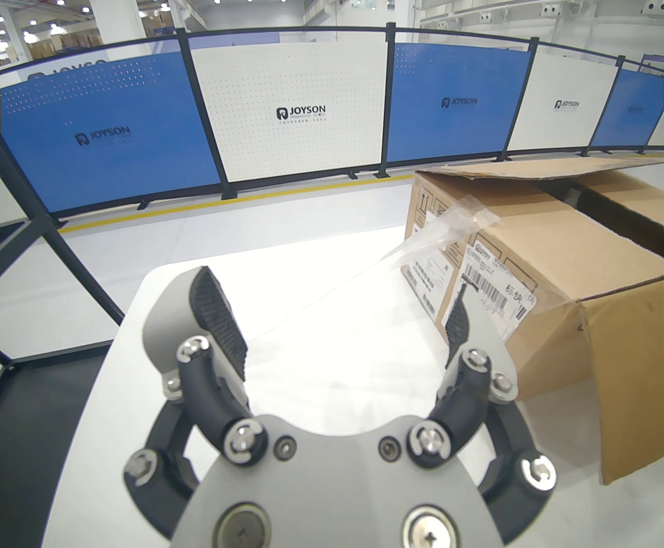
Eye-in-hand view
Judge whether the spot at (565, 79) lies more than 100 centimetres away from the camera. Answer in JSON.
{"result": true}
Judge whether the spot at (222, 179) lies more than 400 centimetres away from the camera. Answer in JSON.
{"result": false}
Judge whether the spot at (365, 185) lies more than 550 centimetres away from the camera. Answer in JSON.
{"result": false}
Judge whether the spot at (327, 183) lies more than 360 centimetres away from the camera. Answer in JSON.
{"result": false}
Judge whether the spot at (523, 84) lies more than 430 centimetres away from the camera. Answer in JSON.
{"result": false}
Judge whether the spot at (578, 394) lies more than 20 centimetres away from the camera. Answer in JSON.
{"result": true}
